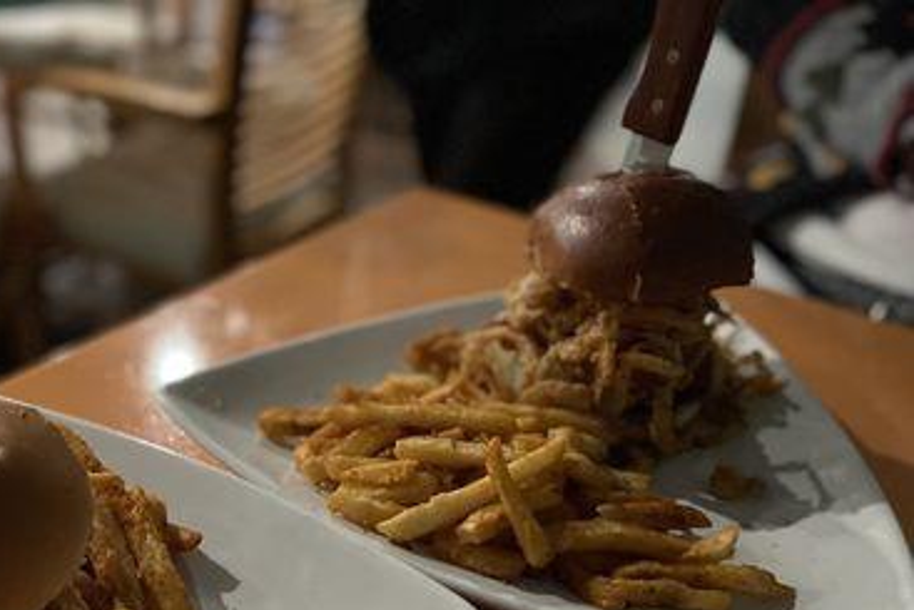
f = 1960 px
Depth comparison of the spot at pixel (601, 265) and the french fry at pixel (178, 598): the farther is the spot at pixel (601, 265).
Of the spot at pixel (260, 521) and the spot at pixel (803, 427), the camera is closer to the spot at pixel (260, 521).
The segment joining the french fry at pixel (178, 598) and the pile of fries at pixel (529, 471) has a length of 13.2 cm.
The depth of the pile of fries at pixel (529, 471) is 67.5 cm.
From the viewpoint of this photo, the spot at pixel (783, 546) is 71.3 cm away.
